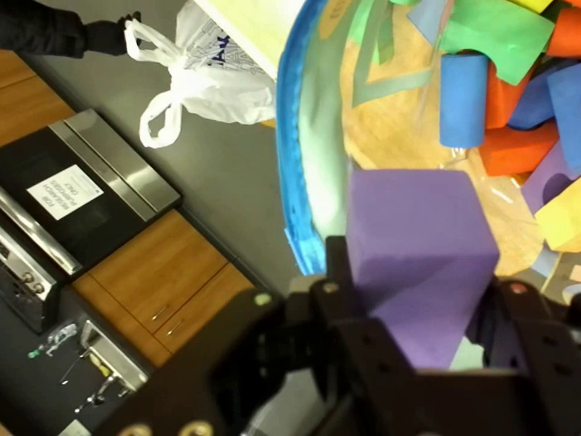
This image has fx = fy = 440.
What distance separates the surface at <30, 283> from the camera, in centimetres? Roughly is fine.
222 cm

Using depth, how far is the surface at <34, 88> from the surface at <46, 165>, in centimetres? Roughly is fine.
58 cm

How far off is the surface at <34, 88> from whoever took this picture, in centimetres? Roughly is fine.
269 cm

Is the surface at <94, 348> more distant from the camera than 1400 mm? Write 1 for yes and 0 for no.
1

